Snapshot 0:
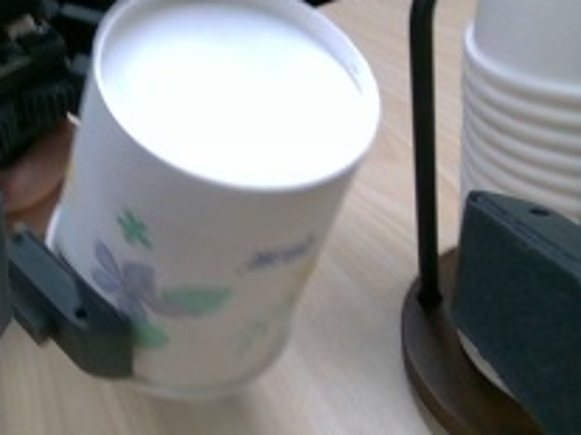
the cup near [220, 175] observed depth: 4.0 inches
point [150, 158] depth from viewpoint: 4.0 inches
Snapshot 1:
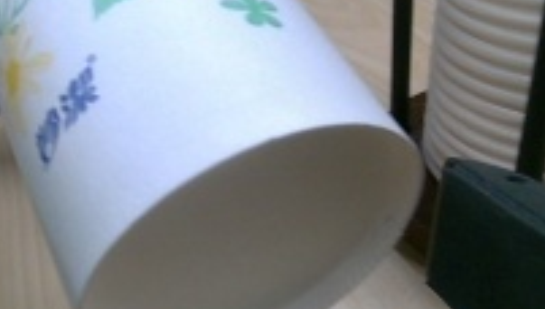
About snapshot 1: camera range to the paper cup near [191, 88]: 2.2 inches
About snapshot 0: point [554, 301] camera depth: 3.2 inches
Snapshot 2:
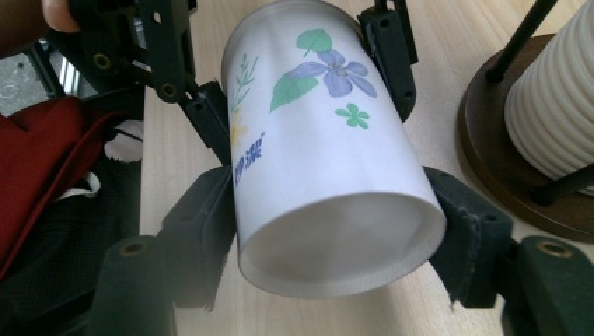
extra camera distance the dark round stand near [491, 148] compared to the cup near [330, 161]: 3.2 inches
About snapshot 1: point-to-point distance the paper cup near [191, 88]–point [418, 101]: 7.7 inches
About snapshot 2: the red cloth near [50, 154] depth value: 8.6 inches
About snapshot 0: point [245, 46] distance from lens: 4.7 inches
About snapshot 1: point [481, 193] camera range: 4.3 inches
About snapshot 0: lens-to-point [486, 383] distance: 7.8 inches
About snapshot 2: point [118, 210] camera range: 9.3 inches
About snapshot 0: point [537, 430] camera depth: 7.3 inches
